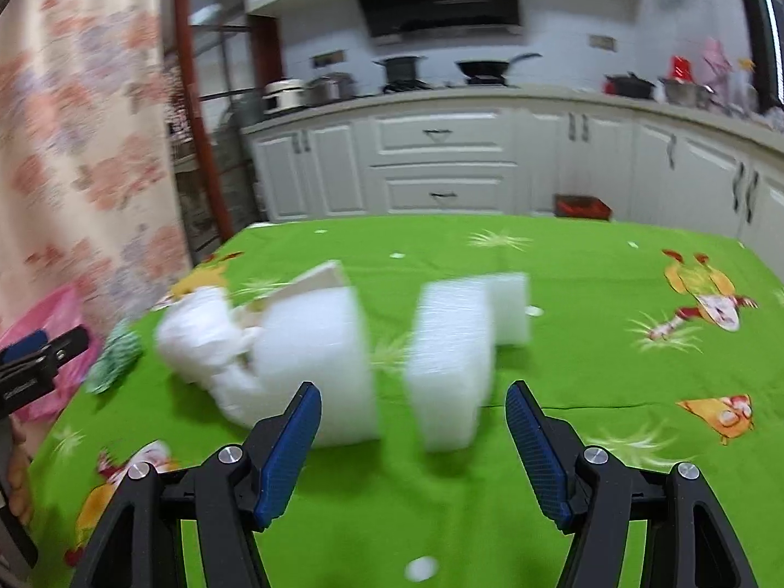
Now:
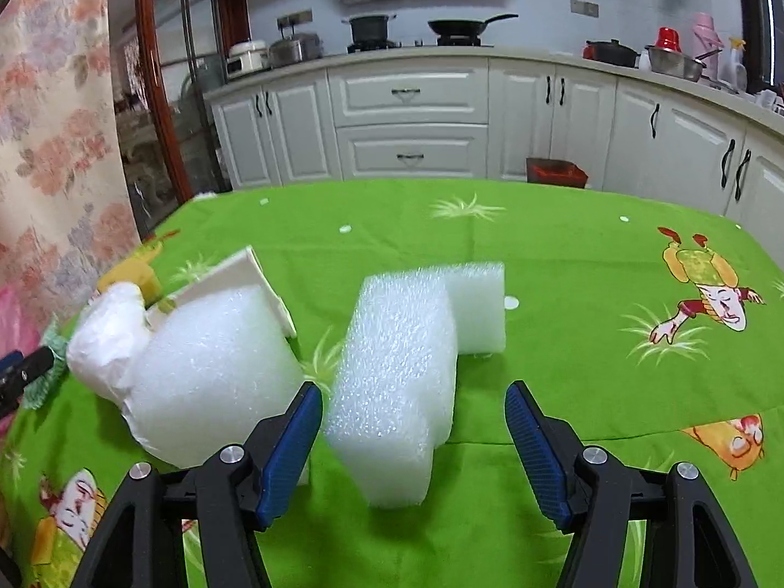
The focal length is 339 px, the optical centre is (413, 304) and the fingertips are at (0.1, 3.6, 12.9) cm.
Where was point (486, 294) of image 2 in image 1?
[514, 299]
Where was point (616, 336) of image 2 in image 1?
[622, 334]
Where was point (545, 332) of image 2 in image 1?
[564, 331]
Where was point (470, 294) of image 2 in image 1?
[503, 300]
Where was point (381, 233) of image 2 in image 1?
[427, 258]
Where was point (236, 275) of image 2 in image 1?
[325, 279]
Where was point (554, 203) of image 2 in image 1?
[574, 233]
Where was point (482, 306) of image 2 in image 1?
[512, 311]
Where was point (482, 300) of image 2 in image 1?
[511, 305]
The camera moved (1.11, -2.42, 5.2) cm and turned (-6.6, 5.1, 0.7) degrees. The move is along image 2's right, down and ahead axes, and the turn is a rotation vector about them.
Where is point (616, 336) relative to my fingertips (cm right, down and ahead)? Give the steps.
Match in image 1: (622, 334)
Lens distortion: large, but it mostly cancels out here
With the camera's turn undone = (622, 334) rotated by (6.6, -5.1, -0.7) degrees = (582, 292)
Shift in y = 292 − 336 = -44 px
Pixels from centre = 292 − 304 = -12 px
Depth = (focal length × move down − pixels from centre × move ahead) / shift = (339 × (-2.42) − (-12) × 5.2) / (-44) = (-820.38 − (-62.4)) / (-44) = -757.98 / (-44) = 17.2 cm
Right of the camera ≈ 11.9 cm
Down from the camera ≈ 1.8 cm
Offset = (right, down, depth) − fingertips = (11.9, 1.8, 17.2) − (0.1, 3.6, 12.9) = (11.8, -1.8, 4.3) cm
Between the fingers? no
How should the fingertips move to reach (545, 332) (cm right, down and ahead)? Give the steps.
Match in image 1: (564, 331)
Lens distortion: small
With the camera's turn undone = (564, 331) rotated by (6.6, -5.1, -0.7) degrees = (529, 290)
Shift in y = 290 − 332 = -42 px
Pixels from centre = 290 − 304 = -14 px
Depth = (focal length × move down − pixels from centre × move ahead) / shift = (339 × (-2.42) − (-14) × 5.2) / (-42) = (-820.38 − (-72.8)) / (-42) = -747.58 / (-42) = 17.8 cm
Right of the camera ≈ 7.3 cm
Down from the camera ≈ 1.5 cm
Offset = (right, down, depth) − fingertips = (7.3, 1.5, 17.8) − (0.1, 3.6, 12.9) = (7.2, -2.1, 4.9) cm
Between the fingers? no
